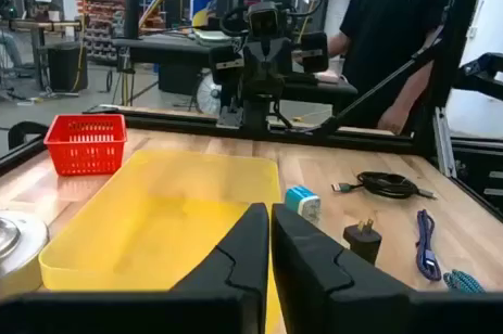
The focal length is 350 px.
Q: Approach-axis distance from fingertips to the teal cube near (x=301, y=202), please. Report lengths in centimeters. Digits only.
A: 30
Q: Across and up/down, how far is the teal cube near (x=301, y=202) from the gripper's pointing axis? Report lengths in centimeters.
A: 7 right, then 15 down
